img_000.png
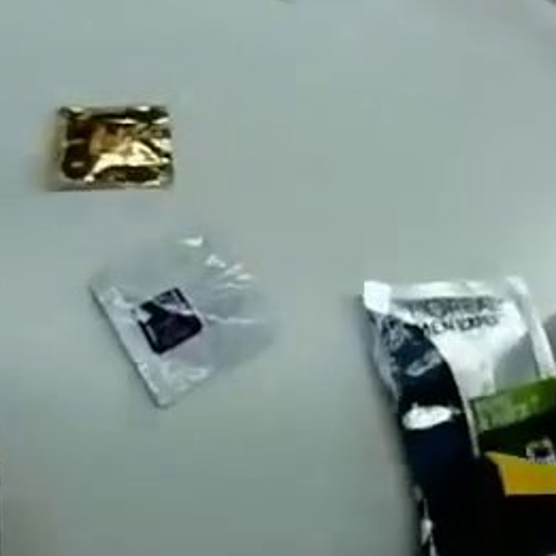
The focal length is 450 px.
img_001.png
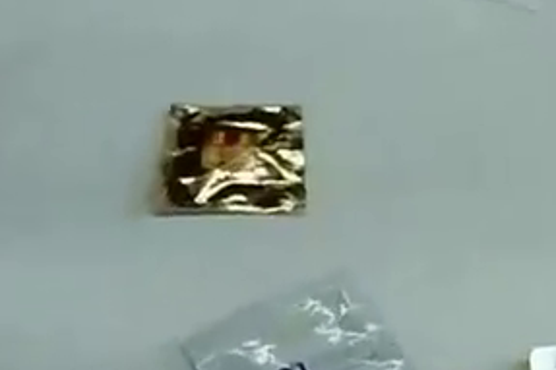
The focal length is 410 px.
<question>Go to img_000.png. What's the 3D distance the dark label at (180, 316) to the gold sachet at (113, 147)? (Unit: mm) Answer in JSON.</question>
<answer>{"estimate_mm": 102}</answer>
